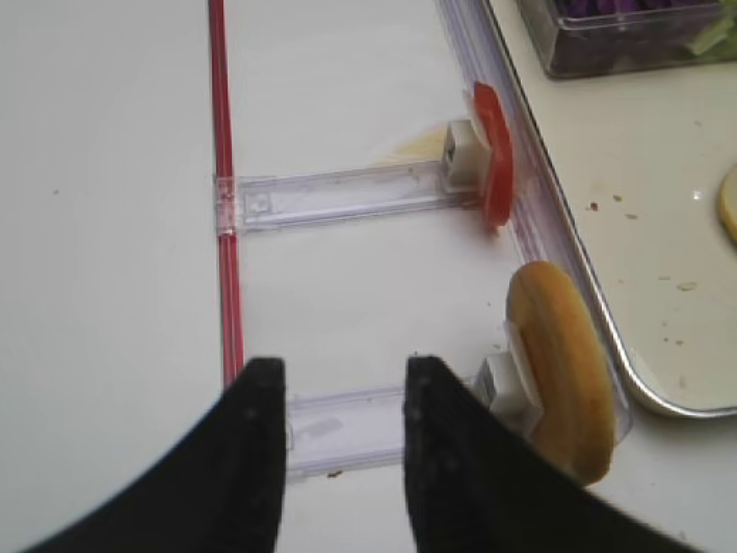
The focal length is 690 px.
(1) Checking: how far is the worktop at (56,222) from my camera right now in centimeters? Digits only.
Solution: 37.7
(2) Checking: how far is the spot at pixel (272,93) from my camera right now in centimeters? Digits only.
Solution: 42.9
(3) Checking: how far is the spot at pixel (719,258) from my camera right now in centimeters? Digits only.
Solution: 36.3
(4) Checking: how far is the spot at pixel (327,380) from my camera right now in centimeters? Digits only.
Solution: 33.3
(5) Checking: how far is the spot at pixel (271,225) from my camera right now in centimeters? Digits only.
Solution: 37.6
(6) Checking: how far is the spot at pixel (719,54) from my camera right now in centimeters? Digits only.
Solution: 42.7
